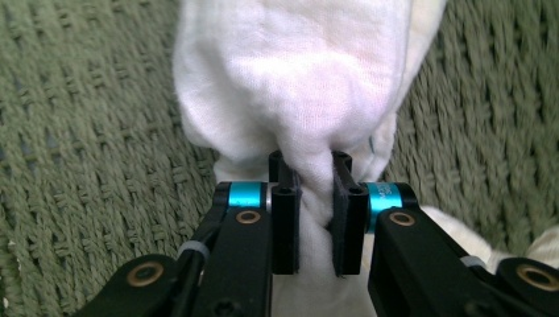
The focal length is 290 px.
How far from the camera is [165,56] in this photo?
0.354 feet

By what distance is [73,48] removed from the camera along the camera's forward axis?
10.9 centimetres

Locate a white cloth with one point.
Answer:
(297, 73)

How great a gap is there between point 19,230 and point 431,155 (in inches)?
6.72

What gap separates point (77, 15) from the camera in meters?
0.107

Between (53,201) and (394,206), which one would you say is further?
(53,201)

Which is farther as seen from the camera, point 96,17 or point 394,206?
point 96,17

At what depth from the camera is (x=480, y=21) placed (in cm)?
10.5

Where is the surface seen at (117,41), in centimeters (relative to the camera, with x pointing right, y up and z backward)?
(-6.1, 4.4, -10.8)

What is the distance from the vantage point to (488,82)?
0.108 meters

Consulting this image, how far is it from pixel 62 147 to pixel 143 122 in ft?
0.112

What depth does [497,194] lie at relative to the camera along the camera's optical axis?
0.113m

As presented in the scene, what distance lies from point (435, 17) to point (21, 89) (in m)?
0.155

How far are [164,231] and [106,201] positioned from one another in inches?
1.06

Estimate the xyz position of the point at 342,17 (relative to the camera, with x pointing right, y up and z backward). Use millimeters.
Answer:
(17, 39, -78)

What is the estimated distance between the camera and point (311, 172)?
8.7 cm

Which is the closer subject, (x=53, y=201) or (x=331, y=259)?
(x=331, y=259)

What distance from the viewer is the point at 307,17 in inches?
3.12
